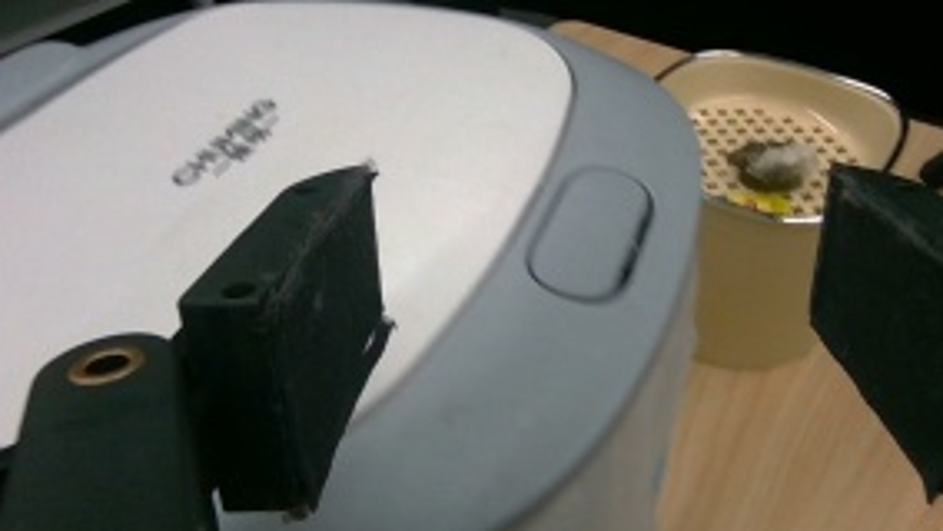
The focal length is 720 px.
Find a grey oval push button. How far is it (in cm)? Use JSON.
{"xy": [589, 233], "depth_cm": 15.5}
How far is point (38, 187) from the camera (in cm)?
17.4
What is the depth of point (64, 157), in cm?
18.3
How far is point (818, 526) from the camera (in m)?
0.36
